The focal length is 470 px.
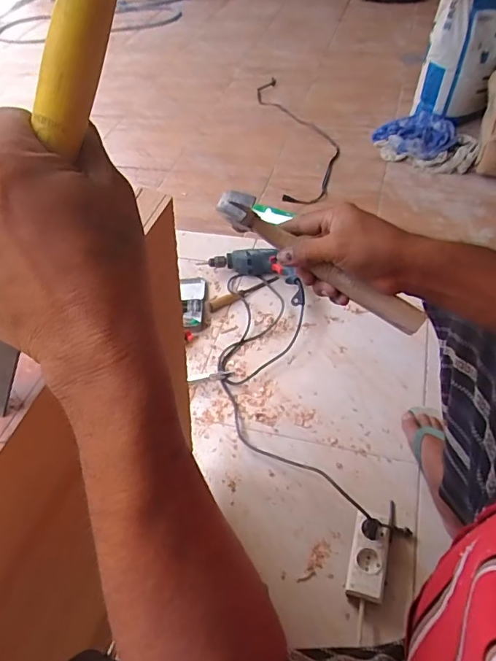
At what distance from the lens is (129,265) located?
0.223 meters

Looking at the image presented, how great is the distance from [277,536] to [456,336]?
1.662ft

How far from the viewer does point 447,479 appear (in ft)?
2.050

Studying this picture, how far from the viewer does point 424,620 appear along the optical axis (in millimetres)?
397

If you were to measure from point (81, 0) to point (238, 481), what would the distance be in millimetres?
858

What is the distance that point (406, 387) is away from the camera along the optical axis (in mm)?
1041

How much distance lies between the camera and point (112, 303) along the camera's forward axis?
0.713 ft

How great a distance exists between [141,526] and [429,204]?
152.2 cm

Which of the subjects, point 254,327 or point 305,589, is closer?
point 305,589

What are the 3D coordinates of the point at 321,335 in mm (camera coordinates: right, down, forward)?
(177, 13, 1141)

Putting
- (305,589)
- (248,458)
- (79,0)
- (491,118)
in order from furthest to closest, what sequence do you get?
(491,118) → (248,458) → (305,589) → (79,0)

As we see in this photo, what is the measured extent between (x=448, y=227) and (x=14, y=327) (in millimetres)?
1472

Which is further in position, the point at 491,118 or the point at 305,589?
the point at 491,118

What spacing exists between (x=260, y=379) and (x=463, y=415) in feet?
1.854

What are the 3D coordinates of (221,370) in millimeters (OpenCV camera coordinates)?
(-63, 95, 1122)

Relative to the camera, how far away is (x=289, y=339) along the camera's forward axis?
114.7cm

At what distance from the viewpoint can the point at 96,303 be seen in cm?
21.5

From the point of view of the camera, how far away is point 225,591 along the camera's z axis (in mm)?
254

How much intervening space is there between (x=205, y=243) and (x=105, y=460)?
46.71 inches

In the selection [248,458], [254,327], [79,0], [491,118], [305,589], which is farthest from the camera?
[491,118]

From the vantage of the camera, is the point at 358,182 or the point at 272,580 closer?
the point at 272,580

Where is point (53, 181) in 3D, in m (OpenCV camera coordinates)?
(-0.085, -0.065, 0.206)

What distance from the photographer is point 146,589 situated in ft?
0.767
